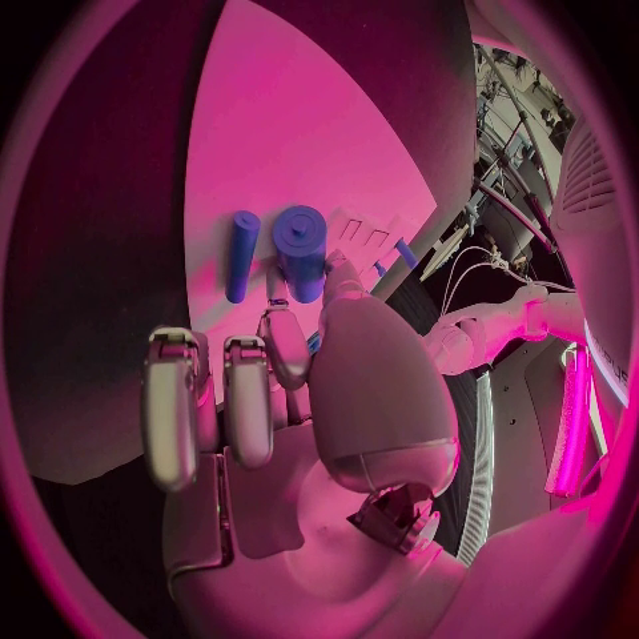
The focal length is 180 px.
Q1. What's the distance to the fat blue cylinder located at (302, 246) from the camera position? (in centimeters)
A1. It's about 10.1 cm away.

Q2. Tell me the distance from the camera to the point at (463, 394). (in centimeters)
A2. Maybe 177.9 cm.

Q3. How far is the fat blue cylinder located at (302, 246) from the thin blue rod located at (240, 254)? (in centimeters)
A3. Around 3.6 cm, point to point.

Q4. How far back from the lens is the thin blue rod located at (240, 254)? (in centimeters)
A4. It's about 8.8 cm away.

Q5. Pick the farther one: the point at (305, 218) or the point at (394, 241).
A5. The point at (394, 241) is the more distant one.

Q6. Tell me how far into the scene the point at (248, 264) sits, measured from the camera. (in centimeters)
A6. The depth is 9.5 cm.

